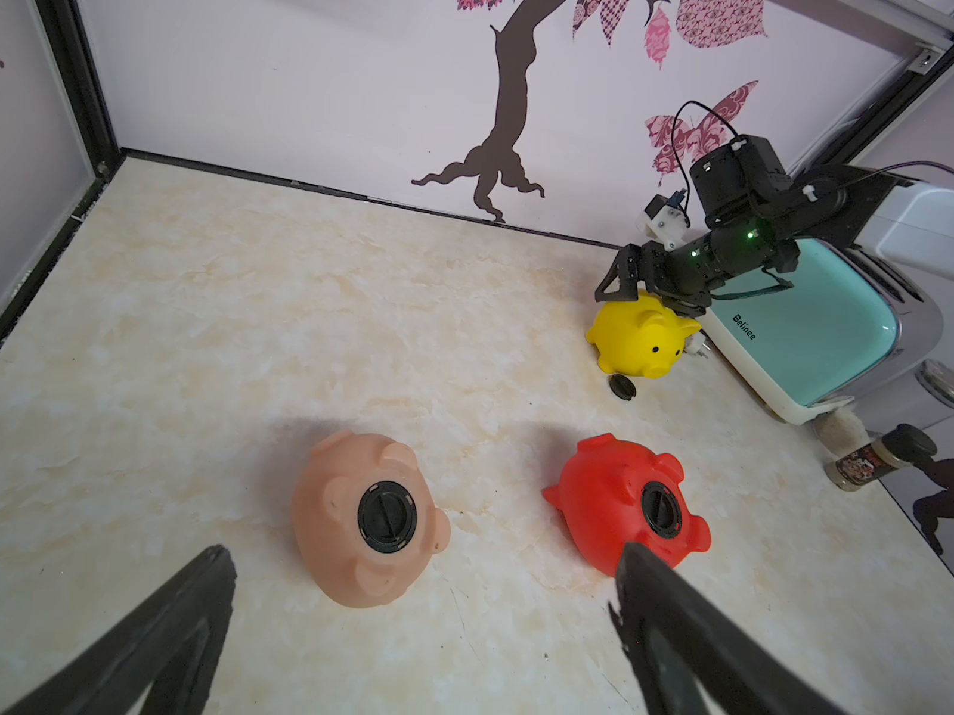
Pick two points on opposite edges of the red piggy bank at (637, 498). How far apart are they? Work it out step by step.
Actual size ≈ 11.0 cm
Endpoints: (570, 532), (683, 476)
Size in the image = √((683 − 570)² + (532 − 476)²) = 126 px
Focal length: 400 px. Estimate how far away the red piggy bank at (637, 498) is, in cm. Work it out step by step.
Depth = focal length × actual size / size in the image = 400 × 11.0 / 126 = 34.9 cm
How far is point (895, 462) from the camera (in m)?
0.51
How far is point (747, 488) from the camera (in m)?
0.50
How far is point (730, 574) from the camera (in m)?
0.42
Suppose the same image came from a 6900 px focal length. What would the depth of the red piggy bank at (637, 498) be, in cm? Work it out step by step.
Depth = focal length × actual size / size in the image = 6900 × 11.0 / 126 = 602.4 cm
